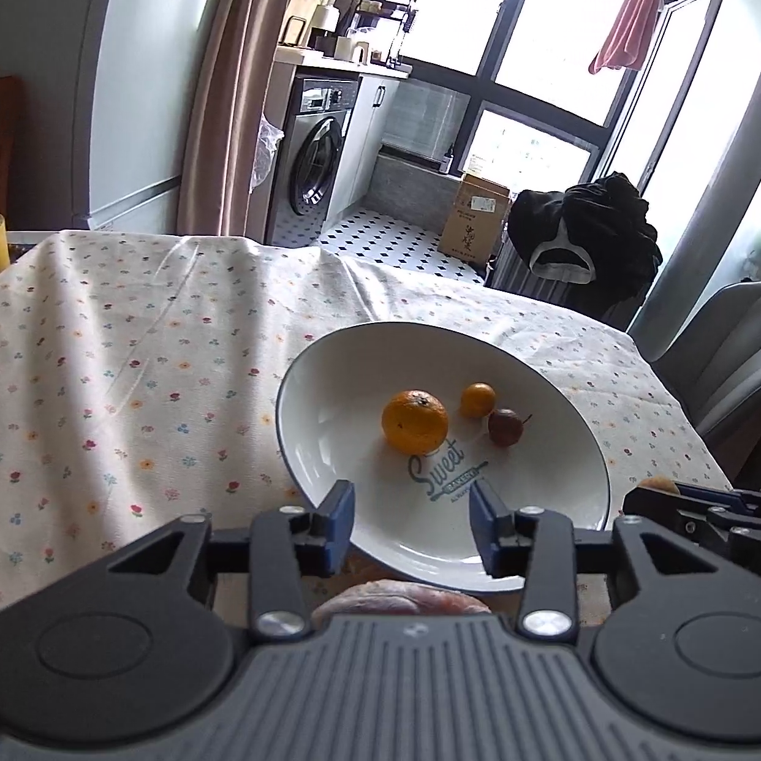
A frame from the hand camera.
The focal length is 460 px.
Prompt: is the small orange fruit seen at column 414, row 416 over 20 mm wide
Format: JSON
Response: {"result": true}

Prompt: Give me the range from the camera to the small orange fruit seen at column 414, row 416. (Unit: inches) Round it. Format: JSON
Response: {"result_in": 11}

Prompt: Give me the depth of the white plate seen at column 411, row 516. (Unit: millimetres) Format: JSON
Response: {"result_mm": 250}

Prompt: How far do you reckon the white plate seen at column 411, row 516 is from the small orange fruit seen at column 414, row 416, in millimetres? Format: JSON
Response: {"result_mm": 59}

